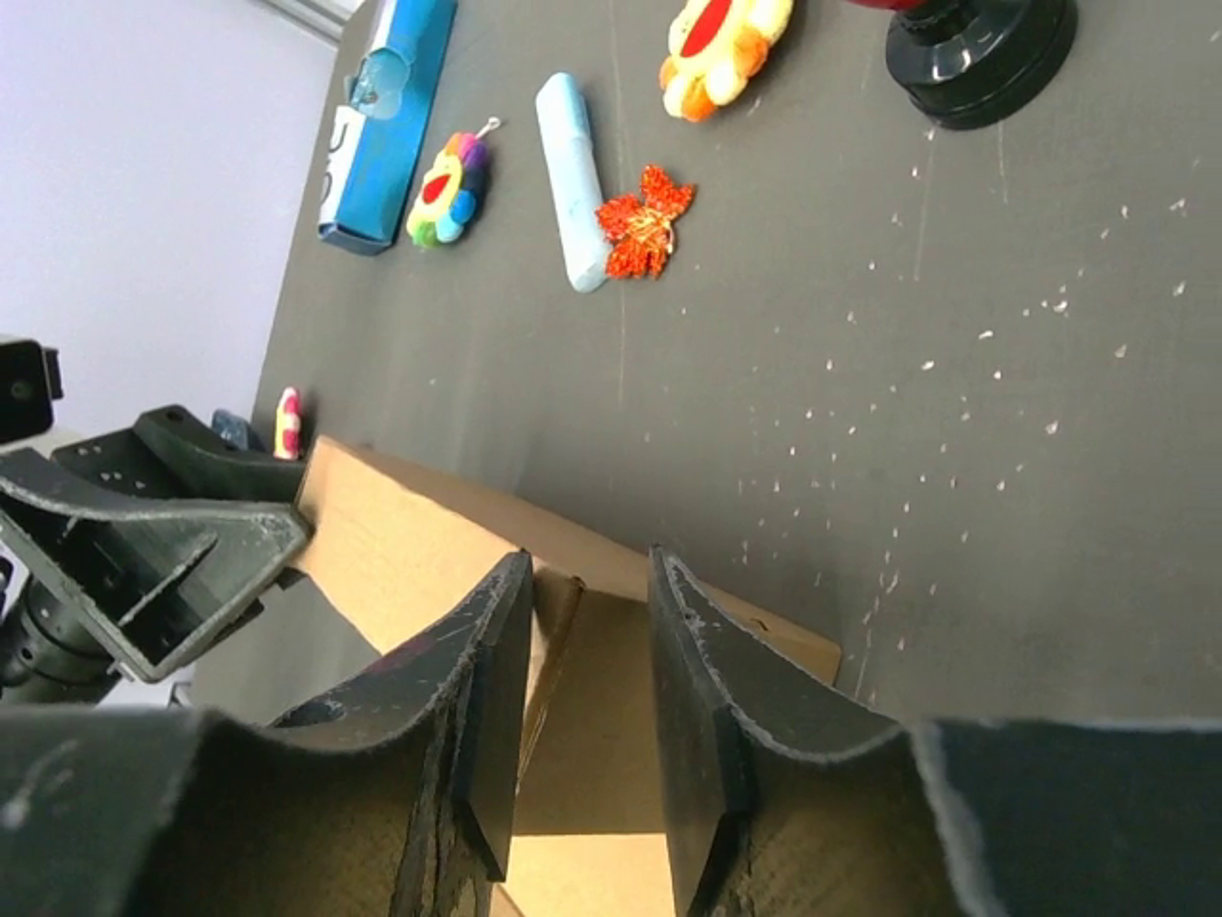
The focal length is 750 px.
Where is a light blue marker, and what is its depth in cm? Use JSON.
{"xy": [558, 104], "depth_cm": 34.5}
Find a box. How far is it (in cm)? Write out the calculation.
Pixel: (384, 119)
Endpoints: (336, 109), (425, 132)
Span in the image = sqrt((425 - 336)**2 + (132 - 109)**2) = 92 px
Real span ~ 6.2 cm
Distance from the camera = focal length * real span / span in the image = 750 * 6.2 / 92 = 50.5 cm
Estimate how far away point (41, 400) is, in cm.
31.6
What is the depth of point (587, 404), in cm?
30.9
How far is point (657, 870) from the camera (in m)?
0.227
